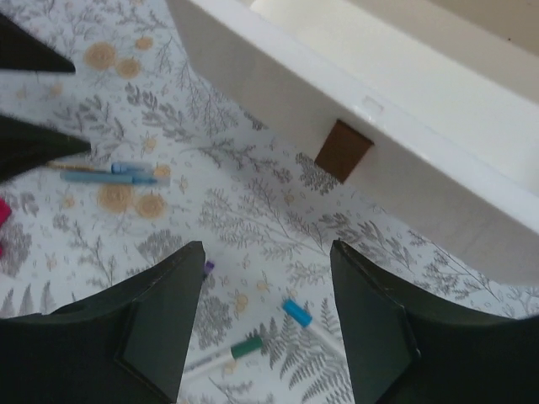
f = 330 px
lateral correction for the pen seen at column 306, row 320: Right
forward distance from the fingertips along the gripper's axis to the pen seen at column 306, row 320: 4 cm
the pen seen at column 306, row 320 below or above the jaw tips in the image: Below
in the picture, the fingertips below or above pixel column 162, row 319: Above
